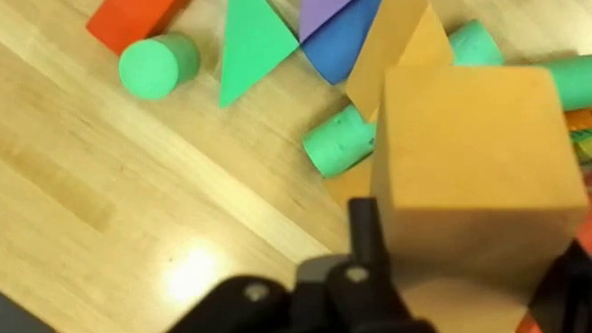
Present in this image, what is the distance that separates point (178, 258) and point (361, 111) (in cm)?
19.7

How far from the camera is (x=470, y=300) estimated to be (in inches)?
6.15

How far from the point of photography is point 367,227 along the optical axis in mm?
148

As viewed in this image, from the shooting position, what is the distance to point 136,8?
459 mm

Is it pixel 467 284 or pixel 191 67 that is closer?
pixel 467 284

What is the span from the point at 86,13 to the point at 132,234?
6.83 inches

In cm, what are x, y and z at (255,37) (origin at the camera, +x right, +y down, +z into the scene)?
(-2.8, -8.8, 45.4)

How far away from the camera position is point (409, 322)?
102 mm

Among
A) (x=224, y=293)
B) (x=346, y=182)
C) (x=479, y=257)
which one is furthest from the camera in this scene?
(x=346, y=182)

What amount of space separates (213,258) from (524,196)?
0.431m

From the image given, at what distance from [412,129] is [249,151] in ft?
1.241

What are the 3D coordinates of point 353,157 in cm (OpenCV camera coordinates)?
(4.1, -0.6, 47.1)

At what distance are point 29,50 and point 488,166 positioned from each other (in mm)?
452

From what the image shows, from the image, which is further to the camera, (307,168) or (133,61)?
(307,168)

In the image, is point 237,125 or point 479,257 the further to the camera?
point 237,125

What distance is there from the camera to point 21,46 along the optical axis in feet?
1.659

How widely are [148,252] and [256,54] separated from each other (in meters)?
0.192

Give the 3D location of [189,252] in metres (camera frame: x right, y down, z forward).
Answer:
(-0.085, 0.069, 0.537)

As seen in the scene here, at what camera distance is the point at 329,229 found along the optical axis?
0.523 meters

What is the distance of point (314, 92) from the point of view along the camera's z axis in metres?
0.495

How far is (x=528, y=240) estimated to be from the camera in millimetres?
134

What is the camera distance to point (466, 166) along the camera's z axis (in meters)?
0.131

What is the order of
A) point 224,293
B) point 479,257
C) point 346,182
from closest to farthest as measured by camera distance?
point 224,293, point 479,257, point 346,182
